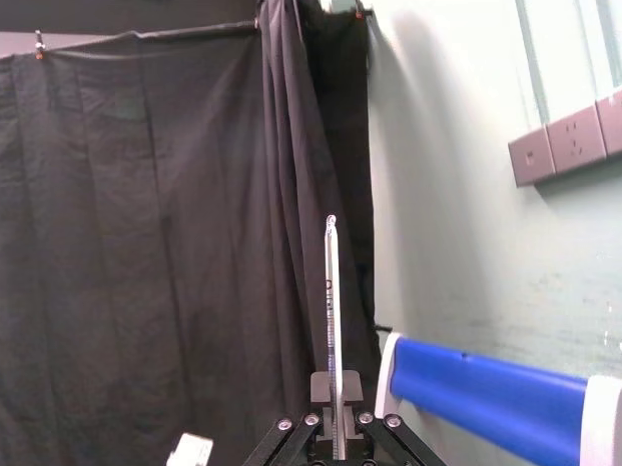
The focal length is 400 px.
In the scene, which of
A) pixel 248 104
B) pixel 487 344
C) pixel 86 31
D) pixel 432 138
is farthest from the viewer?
pixel 86 31

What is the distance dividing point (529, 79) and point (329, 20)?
2.440 ft

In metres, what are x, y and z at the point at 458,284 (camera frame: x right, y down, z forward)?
(0.366, 0.129, 0.976)

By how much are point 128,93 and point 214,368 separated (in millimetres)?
868

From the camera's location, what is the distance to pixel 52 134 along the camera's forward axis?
1.171 metres

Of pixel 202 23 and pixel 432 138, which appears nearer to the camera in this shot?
pixel 432 138

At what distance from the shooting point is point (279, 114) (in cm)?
105.3

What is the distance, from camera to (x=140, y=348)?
1.122m

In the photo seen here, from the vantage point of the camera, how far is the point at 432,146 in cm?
103.2

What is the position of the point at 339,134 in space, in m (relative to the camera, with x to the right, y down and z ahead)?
(0.088, -0.310, 1.245)

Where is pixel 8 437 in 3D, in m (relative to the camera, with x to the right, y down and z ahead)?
(-0.831, 0.564, 1.065)

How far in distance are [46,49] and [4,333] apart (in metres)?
0.853

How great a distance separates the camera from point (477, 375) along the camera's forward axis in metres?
0.365

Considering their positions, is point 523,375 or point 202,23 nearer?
point 523,375

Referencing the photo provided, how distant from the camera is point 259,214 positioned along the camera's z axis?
3.819 ft

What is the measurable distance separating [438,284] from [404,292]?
0.605 feet

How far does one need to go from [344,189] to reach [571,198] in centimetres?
65.3

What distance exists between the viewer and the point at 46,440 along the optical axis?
107.4 centimetres

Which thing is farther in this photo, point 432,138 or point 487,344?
point 432,138

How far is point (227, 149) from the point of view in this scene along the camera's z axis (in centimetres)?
120.7

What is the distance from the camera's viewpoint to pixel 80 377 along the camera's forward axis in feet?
3.608

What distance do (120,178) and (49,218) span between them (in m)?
0.232

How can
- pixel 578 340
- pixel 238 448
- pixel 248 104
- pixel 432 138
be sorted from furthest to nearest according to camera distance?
1. pixel 248 104
2. pixel 238 448
3. pixel 432 138
4. pixel 578 340
